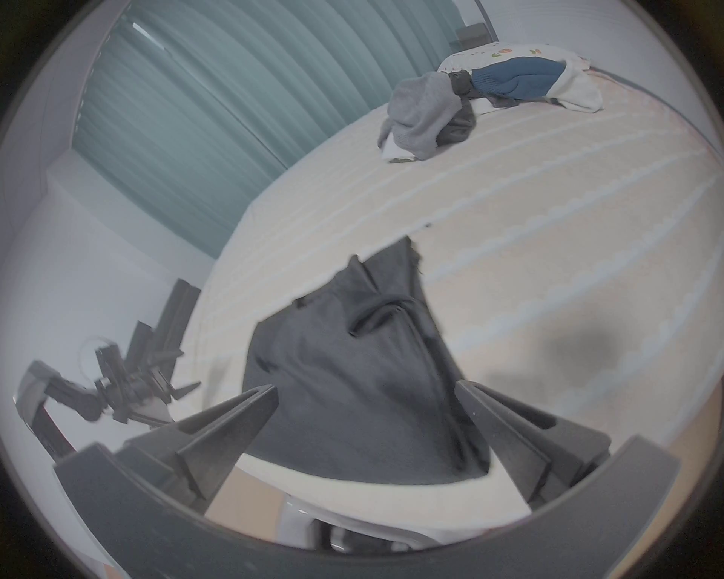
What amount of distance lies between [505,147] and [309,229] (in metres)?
0.400

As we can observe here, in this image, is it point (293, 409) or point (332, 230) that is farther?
point (332, 230)

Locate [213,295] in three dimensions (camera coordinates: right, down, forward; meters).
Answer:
(-0.599, 0.023, 0.670)

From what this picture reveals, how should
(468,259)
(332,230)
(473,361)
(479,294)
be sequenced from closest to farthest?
(473,361), (479,294), (468,259), (332,230)

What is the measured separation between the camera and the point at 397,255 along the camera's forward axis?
8.36 inches

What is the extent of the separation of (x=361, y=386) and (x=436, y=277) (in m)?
0.129

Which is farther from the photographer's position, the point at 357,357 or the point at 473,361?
the point at 357,357

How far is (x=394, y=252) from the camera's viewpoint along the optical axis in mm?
216

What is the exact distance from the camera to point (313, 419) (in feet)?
0.567

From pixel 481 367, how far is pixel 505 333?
0.108ft

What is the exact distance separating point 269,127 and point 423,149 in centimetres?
145.6

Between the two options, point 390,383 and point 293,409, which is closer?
point 390,383

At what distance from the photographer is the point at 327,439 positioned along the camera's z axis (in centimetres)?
15.5

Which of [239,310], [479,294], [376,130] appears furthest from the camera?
[376,130]

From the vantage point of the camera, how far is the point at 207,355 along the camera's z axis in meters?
0.447

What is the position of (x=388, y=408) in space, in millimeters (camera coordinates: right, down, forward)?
(22, 97, 145)

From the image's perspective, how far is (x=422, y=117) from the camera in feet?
0.835

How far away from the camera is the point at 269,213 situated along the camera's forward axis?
2.419 feet

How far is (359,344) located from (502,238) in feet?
0.589

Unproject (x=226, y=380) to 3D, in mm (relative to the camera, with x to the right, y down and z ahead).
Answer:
(-278, 185, 329)

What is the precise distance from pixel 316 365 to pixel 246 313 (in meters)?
0.296

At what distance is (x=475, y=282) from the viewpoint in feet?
0.548

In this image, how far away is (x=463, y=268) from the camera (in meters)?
0.180
